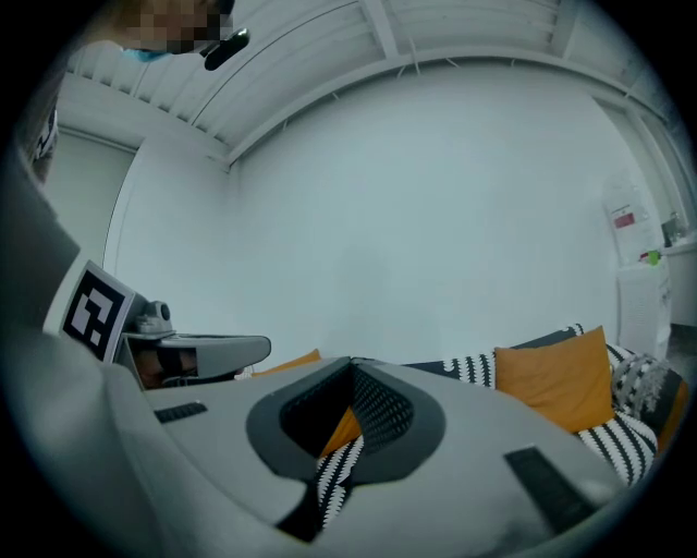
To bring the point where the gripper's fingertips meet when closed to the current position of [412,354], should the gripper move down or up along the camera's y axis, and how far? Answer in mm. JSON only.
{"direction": "down", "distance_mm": 334}

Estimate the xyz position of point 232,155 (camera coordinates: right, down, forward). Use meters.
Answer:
(-1.295, -1.347, 1.351)

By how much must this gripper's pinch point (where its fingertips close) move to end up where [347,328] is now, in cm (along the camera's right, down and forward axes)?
(0.0, 23.3, 77.5)

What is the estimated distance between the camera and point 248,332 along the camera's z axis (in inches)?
48.07

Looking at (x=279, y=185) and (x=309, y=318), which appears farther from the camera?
(x=279, y=185)

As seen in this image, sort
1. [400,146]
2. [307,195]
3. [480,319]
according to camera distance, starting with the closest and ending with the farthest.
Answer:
[480,319], [400,146], [307,195]

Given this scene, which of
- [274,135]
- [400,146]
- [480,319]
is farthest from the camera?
[274,135]

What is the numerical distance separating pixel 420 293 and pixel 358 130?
1.170 meters

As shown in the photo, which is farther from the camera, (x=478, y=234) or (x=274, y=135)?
(x=274, y=135)

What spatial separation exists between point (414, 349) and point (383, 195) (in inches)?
32.48

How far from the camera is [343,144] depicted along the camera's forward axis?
0.981m

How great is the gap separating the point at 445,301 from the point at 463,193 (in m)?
0.551

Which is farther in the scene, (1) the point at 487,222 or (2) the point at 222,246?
(2) the point at 222,246

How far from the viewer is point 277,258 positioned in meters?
1.124

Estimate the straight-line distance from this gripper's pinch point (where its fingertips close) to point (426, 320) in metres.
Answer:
0.744

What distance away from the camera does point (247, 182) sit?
4.576ft

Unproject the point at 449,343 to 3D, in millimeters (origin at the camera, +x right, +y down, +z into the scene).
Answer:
(472, 318, 677)

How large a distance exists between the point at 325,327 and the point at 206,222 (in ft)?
4.836

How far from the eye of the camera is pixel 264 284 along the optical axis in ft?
3.814

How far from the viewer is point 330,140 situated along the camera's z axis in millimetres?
1030

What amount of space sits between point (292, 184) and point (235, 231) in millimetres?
758

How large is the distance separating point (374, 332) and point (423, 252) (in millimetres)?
477

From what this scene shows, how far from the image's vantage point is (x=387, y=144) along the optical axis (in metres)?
0.856

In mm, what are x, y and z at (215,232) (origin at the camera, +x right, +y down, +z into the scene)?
(-1284, -421, 1295)

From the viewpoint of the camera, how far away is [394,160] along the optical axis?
83.4 cm

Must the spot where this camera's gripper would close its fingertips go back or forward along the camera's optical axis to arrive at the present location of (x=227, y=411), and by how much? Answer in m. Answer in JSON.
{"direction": "back", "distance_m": 0.062}

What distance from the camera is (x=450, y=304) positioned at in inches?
27.25
